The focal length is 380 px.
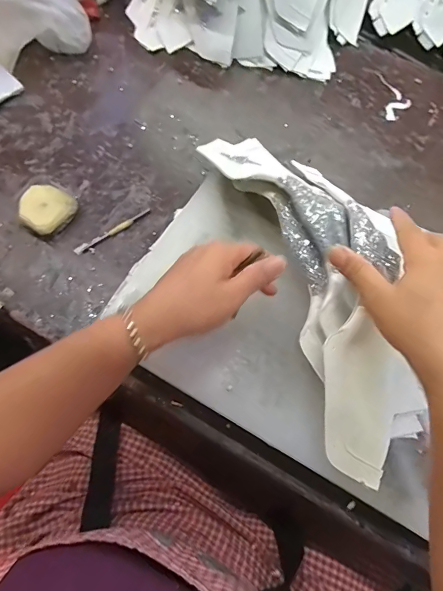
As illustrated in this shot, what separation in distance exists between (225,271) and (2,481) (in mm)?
243

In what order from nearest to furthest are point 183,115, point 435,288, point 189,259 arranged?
point 435,288 < point 189,259 < point 183,115

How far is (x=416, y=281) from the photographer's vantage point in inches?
10.94

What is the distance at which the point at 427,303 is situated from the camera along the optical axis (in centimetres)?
26.6

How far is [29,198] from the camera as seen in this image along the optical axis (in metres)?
0.466

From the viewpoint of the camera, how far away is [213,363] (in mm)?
375

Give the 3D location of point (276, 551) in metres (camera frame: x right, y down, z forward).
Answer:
(0.068, 0.320, 0.480)

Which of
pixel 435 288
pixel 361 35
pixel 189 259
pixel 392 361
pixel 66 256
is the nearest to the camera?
pixel 435 288

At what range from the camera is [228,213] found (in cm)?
45.1

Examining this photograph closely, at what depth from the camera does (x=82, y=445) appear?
19.78 inches

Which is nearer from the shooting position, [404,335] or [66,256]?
[404,335]

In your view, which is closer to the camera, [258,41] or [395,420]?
[395,420]

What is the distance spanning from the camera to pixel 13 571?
24.8 cm

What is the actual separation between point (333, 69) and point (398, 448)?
576 mm

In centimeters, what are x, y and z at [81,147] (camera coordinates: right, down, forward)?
(-19.5, -20.6, 53.5)

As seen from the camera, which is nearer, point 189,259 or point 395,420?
point 189,259

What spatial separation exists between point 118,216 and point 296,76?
0.377 metres

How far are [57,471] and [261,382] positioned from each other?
13.03 inches

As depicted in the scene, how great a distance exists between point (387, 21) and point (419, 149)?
282mm

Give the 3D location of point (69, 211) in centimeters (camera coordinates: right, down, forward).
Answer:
(-18.8, -10.4, 47.3)

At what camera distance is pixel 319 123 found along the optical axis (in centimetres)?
57.8

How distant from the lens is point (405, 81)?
62.1 cm

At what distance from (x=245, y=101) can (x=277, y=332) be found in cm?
39.1
